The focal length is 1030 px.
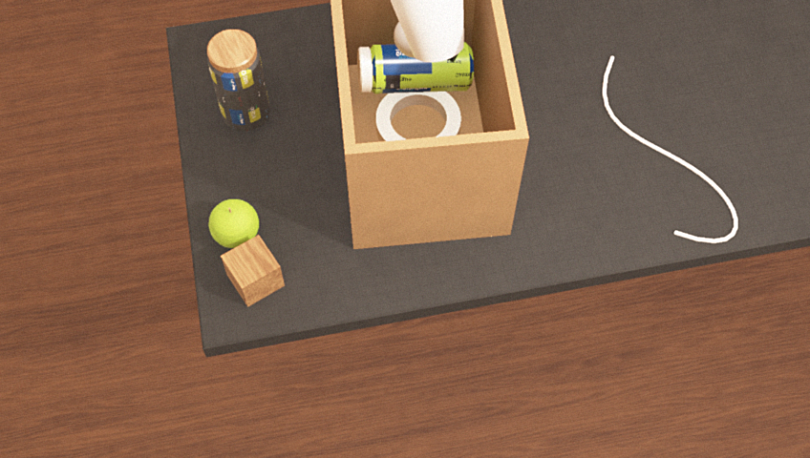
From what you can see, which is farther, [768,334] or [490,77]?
[768,334]

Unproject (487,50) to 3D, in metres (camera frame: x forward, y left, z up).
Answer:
(1.274, -0.102, 0.222)

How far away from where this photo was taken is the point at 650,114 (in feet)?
4.585

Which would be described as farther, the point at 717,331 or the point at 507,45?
the point at 717,331

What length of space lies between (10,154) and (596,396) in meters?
1.461

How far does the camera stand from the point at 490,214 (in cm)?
125.5

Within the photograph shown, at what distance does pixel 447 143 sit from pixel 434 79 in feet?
0.813

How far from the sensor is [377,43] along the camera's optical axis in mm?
1398

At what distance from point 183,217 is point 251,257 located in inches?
45.87

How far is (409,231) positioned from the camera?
1272 mm

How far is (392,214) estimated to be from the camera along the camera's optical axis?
1230 millimetres

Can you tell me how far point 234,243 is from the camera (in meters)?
1.265

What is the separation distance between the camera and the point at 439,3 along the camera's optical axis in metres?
1.185

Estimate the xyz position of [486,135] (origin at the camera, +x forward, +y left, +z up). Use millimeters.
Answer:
(1117, -89, 102)

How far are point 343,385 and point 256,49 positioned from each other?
1028 mm

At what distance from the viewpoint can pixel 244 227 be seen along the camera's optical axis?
4.126ft

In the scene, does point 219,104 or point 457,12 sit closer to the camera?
point 457,12

